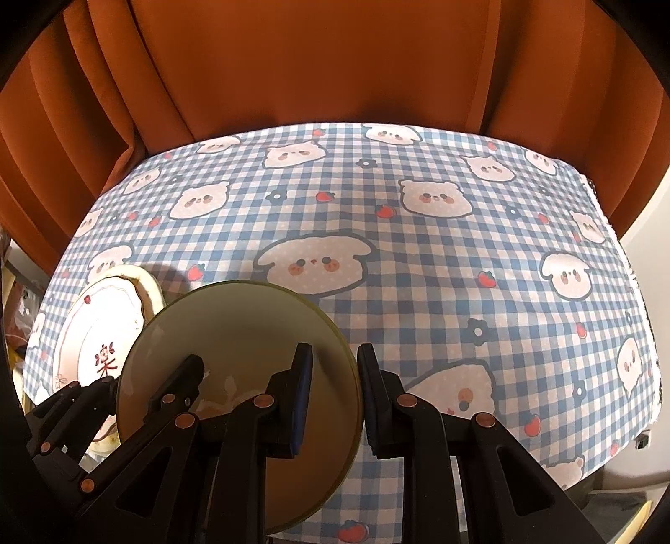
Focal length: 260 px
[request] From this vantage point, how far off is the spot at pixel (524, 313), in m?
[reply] 0.217
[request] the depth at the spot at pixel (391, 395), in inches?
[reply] 3.2
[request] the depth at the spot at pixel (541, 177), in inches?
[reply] 13.7
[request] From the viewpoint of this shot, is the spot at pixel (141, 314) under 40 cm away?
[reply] yes
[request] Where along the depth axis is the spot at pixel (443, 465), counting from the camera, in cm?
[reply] 4.8
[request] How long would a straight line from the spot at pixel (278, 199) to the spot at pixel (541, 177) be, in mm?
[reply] 490
